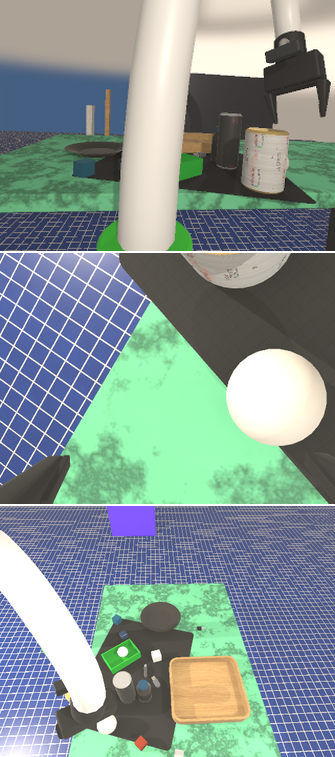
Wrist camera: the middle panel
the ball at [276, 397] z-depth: 0.189 m.
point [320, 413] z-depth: 0.197 m.
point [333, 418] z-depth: 0.237 m.
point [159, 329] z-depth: 0.258 m.
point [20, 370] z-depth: 0.976 m.
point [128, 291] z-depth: 0.883 m.
